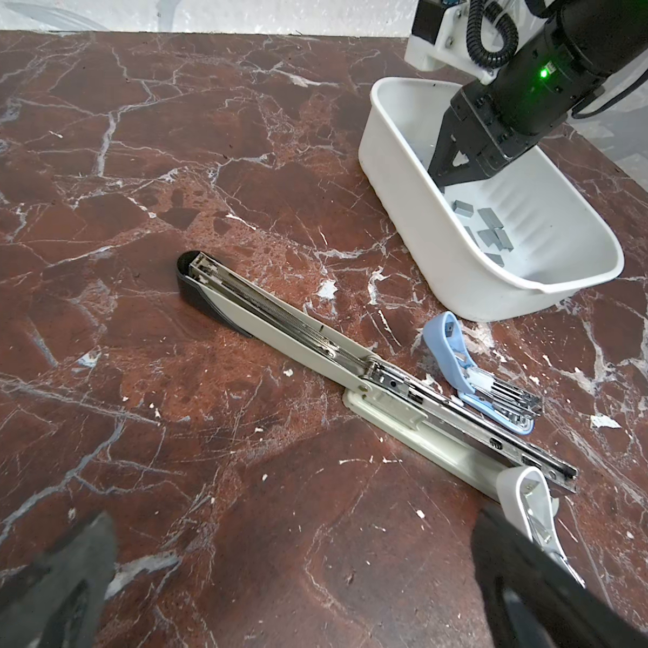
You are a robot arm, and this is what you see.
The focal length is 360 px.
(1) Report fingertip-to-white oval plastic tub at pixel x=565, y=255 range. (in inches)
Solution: 14.5 inches
